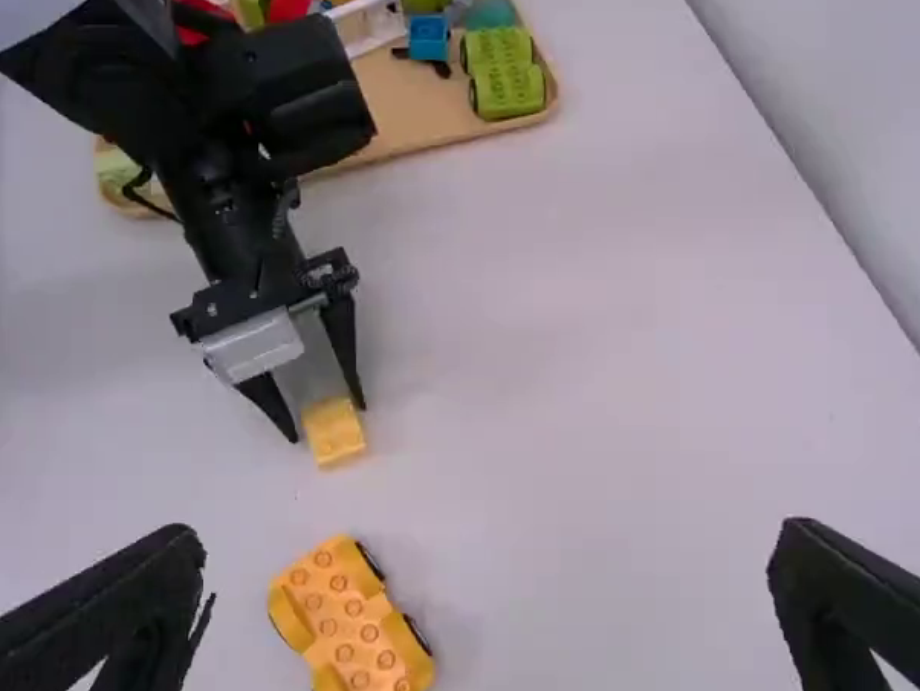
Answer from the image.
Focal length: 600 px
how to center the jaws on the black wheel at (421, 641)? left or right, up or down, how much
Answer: 36 millimetres left, 213 millimetres down
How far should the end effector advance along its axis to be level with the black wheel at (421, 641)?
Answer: About 145 millimetres
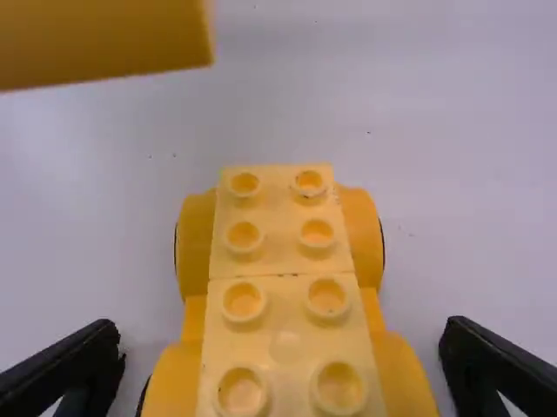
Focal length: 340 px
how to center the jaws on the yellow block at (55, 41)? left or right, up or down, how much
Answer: 23 millimetres left, 73 millimetres up
